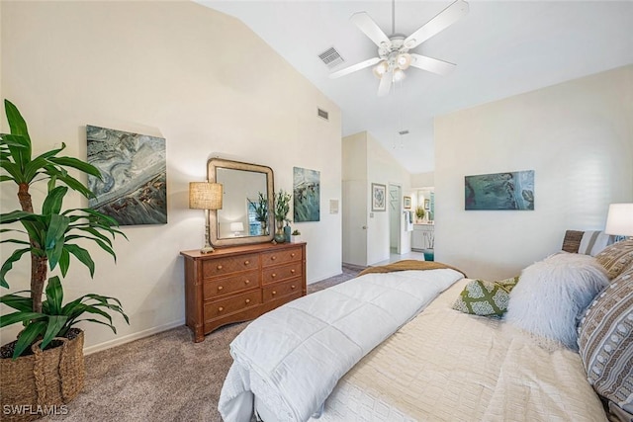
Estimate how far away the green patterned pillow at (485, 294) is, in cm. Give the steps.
Endpoints: (453, 308), (518, 277)
Real size ~ 43.1 cm
Size in pixels = sqrt((518 - 453)**2 + (308 - 277)**2) = 72 px
Focal length ~ 240 px
Distance from the camera = focal length * real size / size in pixels = 240 * 43.1 / 72 = 143.7 cm
